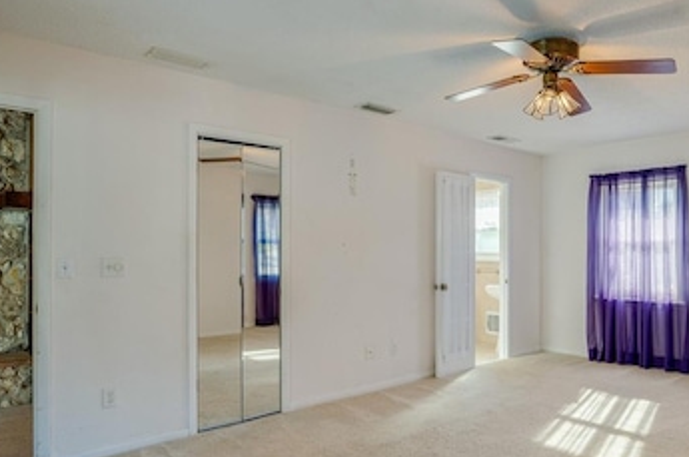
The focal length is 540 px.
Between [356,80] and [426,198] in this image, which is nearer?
[356,80]

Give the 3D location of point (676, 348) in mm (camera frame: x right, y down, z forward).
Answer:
(3362, 1212, 4911)

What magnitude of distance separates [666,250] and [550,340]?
1854mm

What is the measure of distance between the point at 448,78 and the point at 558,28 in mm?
1079

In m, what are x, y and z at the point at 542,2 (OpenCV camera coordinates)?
(0.97, -1.09, 2.55)

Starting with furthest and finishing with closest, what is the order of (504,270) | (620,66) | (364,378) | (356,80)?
1. (504,270)
2. (364,378)
3. (356,80)
4. (620,66)

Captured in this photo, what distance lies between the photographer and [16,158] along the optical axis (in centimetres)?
545

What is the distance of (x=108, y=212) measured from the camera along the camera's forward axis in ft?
12.4

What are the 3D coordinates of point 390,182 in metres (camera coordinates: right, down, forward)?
(0.47, -0.42, 5.07)

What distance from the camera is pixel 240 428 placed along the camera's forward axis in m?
4.01

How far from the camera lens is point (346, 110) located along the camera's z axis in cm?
482

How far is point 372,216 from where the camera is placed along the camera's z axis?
4.95 meters

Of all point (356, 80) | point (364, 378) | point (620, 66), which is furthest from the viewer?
point (364, 378)

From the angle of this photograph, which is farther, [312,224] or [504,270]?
[504,270]

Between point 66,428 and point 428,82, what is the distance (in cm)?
320

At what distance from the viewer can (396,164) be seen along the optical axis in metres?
5.12

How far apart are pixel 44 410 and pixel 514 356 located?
445 cm

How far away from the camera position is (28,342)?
17.9 feet

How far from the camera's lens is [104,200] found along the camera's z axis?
3768 millimetres

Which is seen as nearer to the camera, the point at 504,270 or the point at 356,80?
the point at 356,80

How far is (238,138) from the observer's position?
170 inches

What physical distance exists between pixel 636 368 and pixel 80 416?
487 cm

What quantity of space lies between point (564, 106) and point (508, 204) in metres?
3.01
